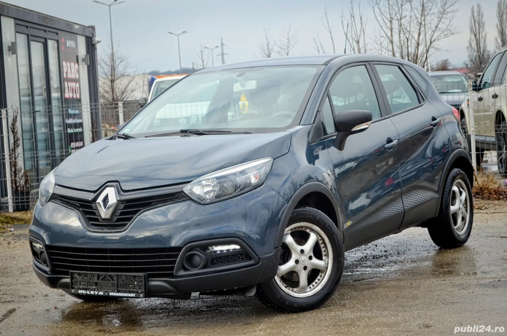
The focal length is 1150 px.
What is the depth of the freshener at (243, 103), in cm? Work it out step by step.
Endpoints: (243, 94), (243, 113)
Physical size ≈ 13.1 cm
Size in pixels = 113 - 94 = 19 px
Depth = focal length × physical size / size in pixels = 1150 × 13.1 / 19 = 792.9 cm
